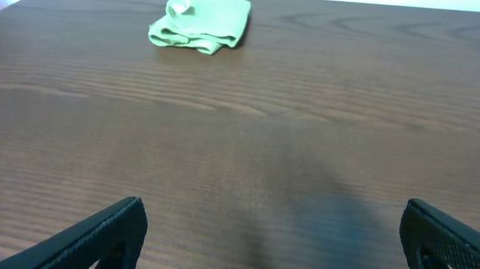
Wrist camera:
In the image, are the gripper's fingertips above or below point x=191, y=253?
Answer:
above
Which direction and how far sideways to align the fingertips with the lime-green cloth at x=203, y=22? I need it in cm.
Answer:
10.4 centimeters to the left
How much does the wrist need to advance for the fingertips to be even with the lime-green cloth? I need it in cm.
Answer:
37.2 centimeters
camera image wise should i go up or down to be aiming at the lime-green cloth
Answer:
up
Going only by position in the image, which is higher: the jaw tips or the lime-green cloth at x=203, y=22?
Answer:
the lime-green cloth at x=203, y=22
